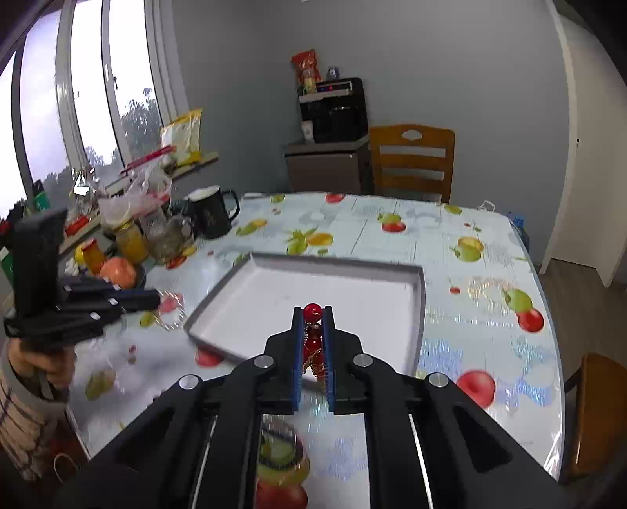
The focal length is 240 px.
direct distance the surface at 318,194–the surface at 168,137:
910 mm
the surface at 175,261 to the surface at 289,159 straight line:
878 mm
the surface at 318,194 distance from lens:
692 mm
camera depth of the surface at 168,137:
969 mm
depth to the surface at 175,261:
525 mm
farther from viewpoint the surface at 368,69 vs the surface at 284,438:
the surface at 368,69
